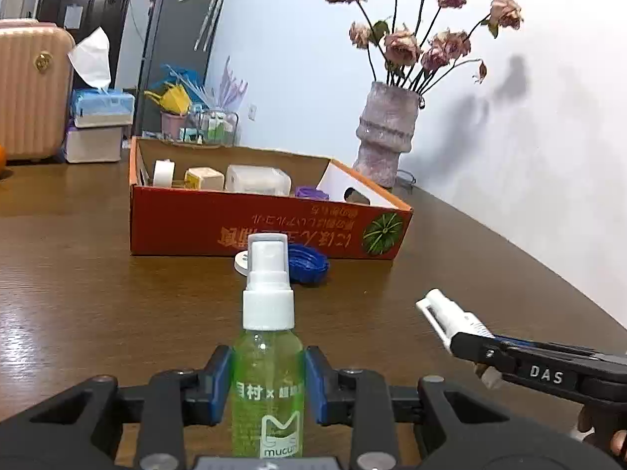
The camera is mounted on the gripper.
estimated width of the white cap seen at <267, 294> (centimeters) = 1.6
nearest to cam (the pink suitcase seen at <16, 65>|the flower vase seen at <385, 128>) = pink suitcase
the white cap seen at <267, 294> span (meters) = 0.037
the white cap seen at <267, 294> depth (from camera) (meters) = 0.139
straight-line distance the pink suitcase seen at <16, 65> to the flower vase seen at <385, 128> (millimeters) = 737
